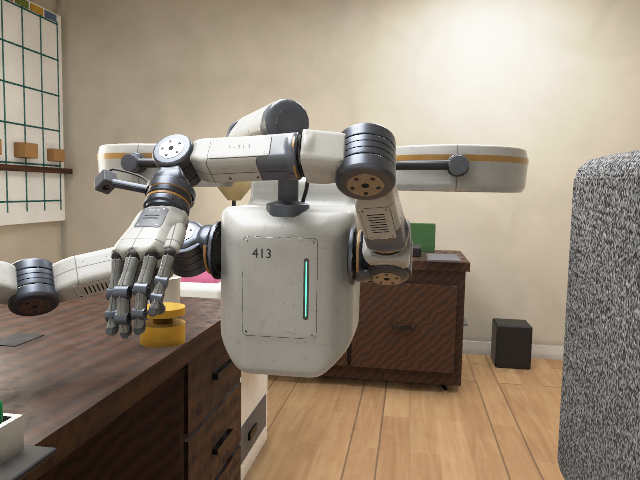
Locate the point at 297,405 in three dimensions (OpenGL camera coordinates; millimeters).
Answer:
(-117, -858, -2934)

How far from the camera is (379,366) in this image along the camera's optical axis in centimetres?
315.8

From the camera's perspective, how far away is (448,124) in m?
3.842

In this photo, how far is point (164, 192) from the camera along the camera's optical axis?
729mm

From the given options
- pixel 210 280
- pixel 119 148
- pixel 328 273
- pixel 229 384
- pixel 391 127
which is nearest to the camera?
pixel 328 273

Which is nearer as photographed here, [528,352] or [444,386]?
[444,386]

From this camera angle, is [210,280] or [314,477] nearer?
[210,280]

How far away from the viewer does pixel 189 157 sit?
763mm

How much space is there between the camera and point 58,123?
4177 millimetres

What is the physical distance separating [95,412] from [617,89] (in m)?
3.780

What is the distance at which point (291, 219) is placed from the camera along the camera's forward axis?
0.996 meters

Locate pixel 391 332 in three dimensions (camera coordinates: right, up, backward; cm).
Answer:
(39.6, -51.2, -313.1)

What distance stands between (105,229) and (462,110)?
275.5 centimetres

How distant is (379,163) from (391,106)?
3305mm

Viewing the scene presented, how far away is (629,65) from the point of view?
3634mm

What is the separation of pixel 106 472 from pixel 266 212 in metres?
0.881

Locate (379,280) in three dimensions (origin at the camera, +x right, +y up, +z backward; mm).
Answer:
(103, -70, -979)

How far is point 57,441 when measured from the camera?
824 millimetres

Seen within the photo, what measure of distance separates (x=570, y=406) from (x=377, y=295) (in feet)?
7.174

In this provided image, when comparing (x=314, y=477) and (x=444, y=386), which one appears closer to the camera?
(x=314, y=477)

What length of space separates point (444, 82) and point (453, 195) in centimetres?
76.5

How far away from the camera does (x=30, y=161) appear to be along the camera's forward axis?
12.743 ft

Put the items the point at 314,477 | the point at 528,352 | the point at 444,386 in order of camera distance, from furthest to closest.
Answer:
the point at 528,352, the point at 444,386, the point at 314,477
